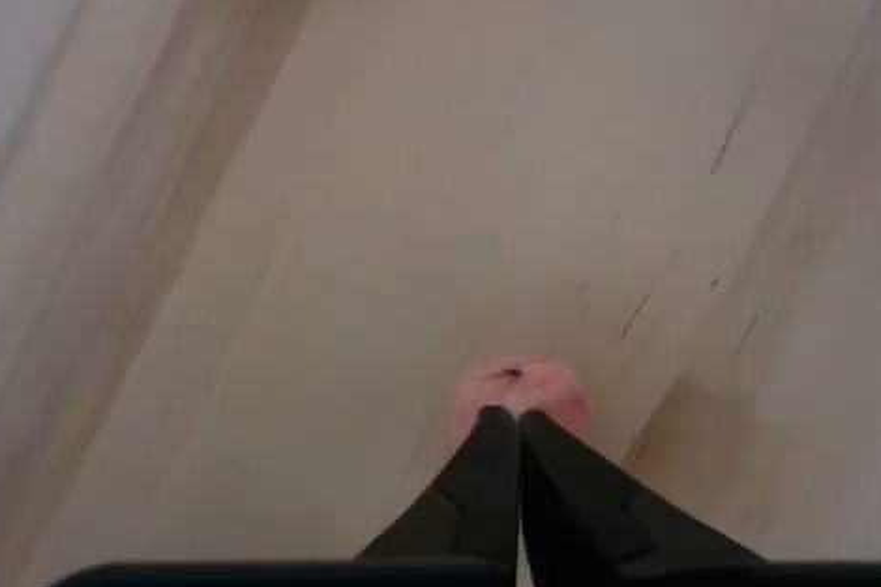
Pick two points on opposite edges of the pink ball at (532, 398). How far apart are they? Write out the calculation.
Physical span ≈ 2.5 cm
Edge pixels: (456, 403), (581, 395)
Span in the image = √((581 - 456)² + (403 - 395)²) = 125 px
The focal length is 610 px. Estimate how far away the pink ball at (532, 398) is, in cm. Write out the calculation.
Distance from the camera = focal length × physical span / span in the image = 610 × 2.5 / 125 = 12.2 cm
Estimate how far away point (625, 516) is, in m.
0.067
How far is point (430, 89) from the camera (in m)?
0.130
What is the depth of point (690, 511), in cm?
12.8
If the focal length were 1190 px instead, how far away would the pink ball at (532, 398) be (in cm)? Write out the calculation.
Distance from the camera = focal length × physical span / span in the image = 1190 × 2.5 / 125 = 23.8 cm
